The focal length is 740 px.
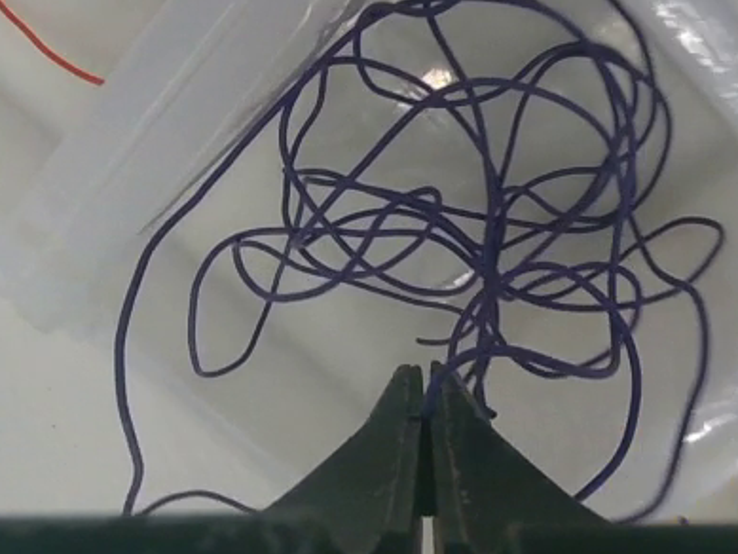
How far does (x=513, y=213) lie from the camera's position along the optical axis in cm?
20.6

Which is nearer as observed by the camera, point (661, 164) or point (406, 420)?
point (406, 420)

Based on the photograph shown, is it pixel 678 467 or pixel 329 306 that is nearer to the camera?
pixel 678 467

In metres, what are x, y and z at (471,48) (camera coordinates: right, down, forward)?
(0.027, -0.059, 0.190)

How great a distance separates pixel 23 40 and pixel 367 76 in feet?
0.320

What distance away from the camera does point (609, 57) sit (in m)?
0.182

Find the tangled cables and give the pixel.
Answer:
(393, 186)

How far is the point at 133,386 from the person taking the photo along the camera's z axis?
0.886ft

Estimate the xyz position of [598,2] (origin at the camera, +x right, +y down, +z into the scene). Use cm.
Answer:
(5.7, -6.8, 17.9)

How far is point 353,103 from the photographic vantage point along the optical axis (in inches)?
7.94

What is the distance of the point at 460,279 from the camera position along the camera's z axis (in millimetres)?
218

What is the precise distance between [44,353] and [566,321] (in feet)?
0.600

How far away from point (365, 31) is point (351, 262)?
2.57 inches

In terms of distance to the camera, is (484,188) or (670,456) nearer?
(670,456)

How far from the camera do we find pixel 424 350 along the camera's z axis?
23.1 centimetres

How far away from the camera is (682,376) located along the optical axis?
15.6 cm

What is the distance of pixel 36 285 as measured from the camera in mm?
165

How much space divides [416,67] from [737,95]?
3.66 inches
